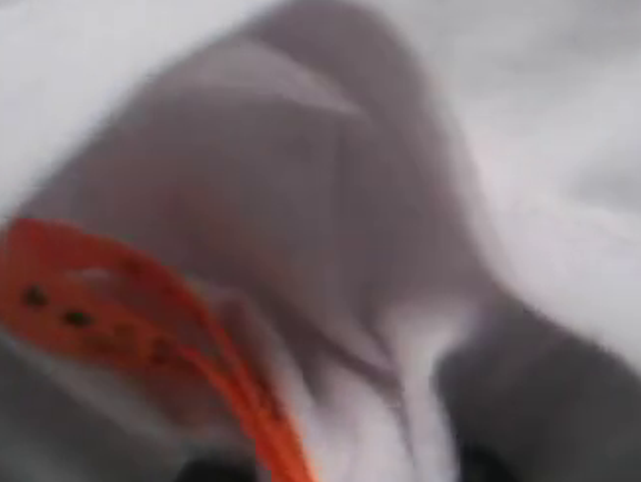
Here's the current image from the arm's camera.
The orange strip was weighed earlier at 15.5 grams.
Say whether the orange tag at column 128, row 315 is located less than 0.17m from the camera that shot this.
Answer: yes
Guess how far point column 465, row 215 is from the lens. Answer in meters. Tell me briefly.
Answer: Approximately 0.112m.
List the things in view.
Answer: orange strip with dark marks, pale folded material
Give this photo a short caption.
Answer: Orange strap against pale fabric
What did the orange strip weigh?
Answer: 15.5 grams
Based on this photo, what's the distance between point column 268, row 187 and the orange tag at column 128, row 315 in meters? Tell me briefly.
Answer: 0.022m or so.
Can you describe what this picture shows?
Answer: A blurry close-up shows a looped orange strip with dark marks beside pale, folded cloth-like material.
